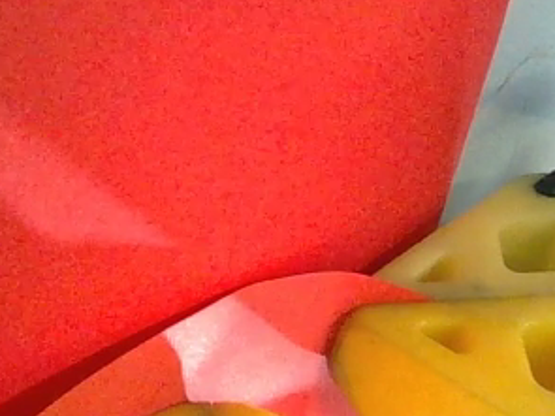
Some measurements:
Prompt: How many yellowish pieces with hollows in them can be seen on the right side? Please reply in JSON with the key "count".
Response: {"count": 2}

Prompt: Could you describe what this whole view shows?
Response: A large, smooth red surface fills most of the view, with a curved red shape bearing a pale, shiny patch below it. On the right are yellowish pieces with hollows in them, which look like gripper fingers. A pale bluish-grey background shows in the upper right.

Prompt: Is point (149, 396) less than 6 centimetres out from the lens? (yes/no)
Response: No.

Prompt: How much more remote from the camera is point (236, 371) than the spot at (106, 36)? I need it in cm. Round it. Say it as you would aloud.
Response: Three centimetres.

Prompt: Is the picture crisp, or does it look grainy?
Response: It looks rather grainy, with visible speckling and soft detail.

